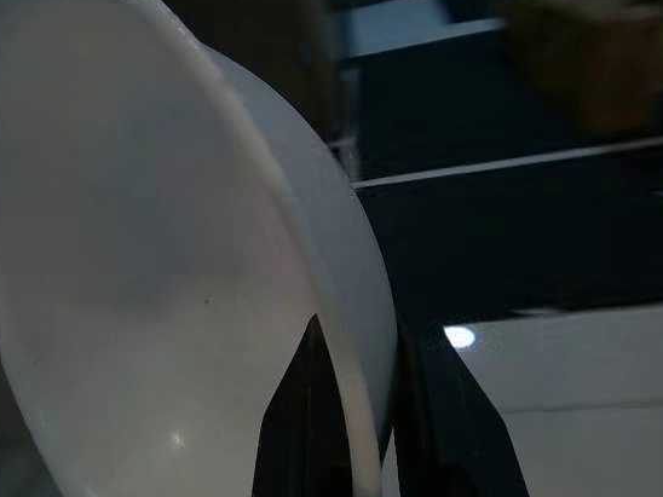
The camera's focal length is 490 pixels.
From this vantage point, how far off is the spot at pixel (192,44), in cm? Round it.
6 cm

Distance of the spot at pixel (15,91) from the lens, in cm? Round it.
12 cm

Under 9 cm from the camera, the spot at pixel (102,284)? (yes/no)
no

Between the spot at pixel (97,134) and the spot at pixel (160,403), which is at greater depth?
the spot at pixel (160,403)

